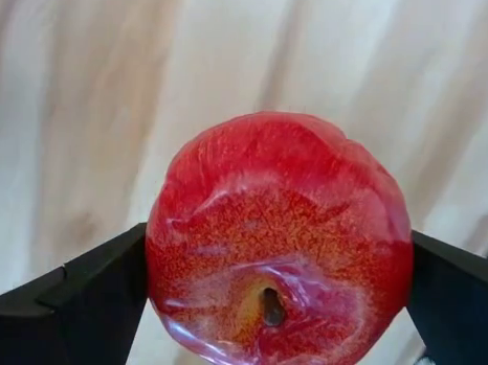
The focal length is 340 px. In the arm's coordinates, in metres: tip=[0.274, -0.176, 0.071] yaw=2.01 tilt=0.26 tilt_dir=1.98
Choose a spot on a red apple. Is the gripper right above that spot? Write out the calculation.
Red apple: pixel (278, 240)
Spot straight below the gripper: (273, 238)
Error right in the image ≈ -0.009 m
Error up in the image ≈ 0.016 m
Image right, in the arm's axes = (cos(yaw), sin(yaw)) = (cos(2.01), sin(2.01)) = (-0.425, 0.905)
Image up, in the arm's axes = (-sin(yaw), cos(yaw)) = (-0.905, -0.425)
Move = error right * image right + error up * image up = -0.009 * (-0.425, 0.905) + 0.016 * (-0.905, -0.425) = (-0.011, -0.015) m
Goal = tip + move = (0.274, -0.176) + (-0.011, -0.015) = (0.263, -0.191) m
Length of the move = sqrt((-0.011)^2 + (-0.015)^2) = 0.019 m
Lined up (within 0.02 m)? 0.019 < 0.02, so yes
